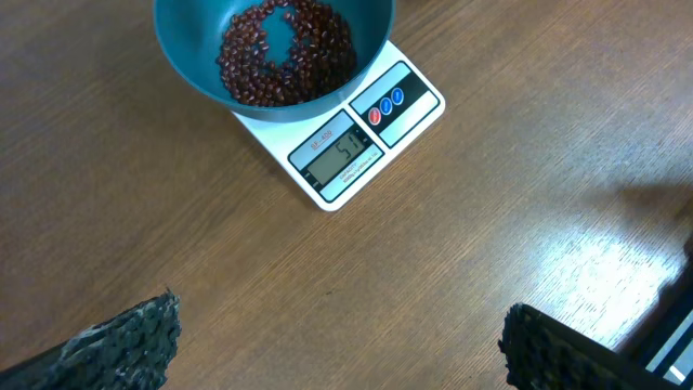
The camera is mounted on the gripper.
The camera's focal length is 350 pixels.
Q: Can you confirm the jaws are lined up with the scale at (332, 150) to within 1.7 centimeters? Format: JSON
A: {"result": false}
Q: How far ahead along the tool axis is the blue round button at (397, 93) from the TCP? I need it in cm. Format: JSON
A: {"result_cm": 26.1}
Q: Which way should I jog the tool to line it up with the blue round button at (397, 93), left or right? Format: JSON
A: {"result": "right"}
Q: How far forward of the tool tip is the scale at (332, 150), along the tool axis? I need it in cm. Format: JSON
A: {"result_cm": 22.6}
